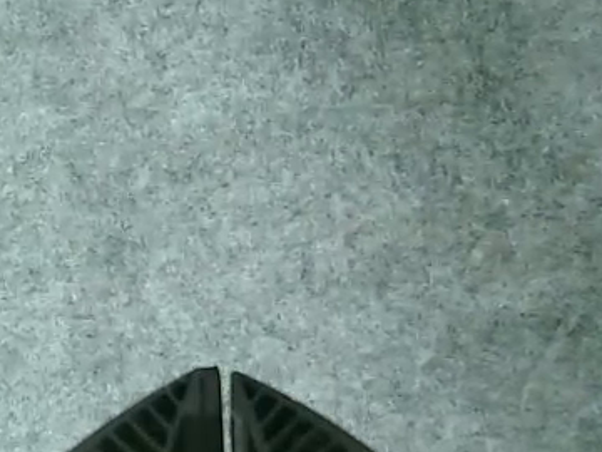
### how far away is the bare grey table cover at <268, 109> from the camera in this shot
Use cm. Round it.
Approximately 25 cm

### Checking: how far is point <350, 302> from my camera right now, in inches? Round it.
Approximately 10 in

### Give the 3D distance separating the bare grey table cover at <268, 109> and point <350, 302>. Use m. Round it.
Approximately 0.07 m

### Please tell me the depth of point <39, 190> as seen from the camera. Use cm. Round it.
Approximately 25 cm

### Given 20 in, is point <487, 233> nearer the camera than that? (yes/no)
Yes

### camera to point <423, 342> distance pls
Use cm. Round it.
Approximately 25 cm

